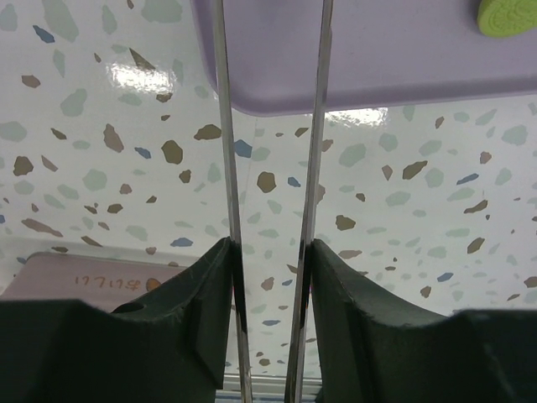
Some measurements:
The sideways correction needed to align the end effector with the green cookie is 120 mm to the right.
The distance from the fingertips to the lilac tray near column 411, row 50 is 144 mm.
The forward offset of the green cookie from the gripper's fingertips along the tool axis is 103 mm.
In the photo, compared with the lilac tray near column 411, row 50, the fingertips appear lower.
